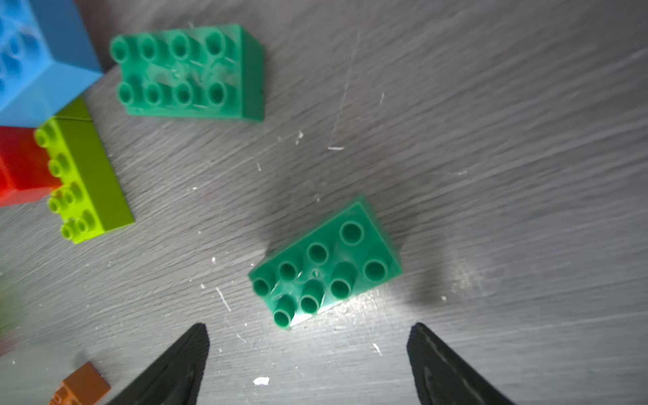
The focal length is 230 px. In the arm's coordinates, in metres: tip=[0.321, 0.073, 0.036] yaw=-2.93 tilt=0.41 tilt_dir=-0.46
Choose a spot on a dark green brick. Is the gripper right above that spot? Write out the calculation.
Dark green brick: at (326, 266)
Where the gripper would land: (329, 296)
Error right in the image ≈ 0.003 m
Error up in the image ≈ 0.026 m
Image right, in the arm's axes = (cos(yaw), sin(yaw)) = (cos(-2.93), sin(-2.93)) = (-0.978, -0.210)
Image up, in the arm's axes = (-sin(yaw), cos(yaw)) = (0.210, -0.978)
Move = error right * image right + error up * image up = 0.003 * (-0.978, -0.210) + 0.026 * (0.210, -0.978) = (0.003, -0.026) m
Target = tip + move = (0.321, 0.073) + (0.003, -0.026) = (0.324, 0.047) m
Length of the move = sqrt(0.003^2 + (-0.026)^2) = 0.026 m
Lined up (within 0.02 m)? 0.026 >= 0.02, so no
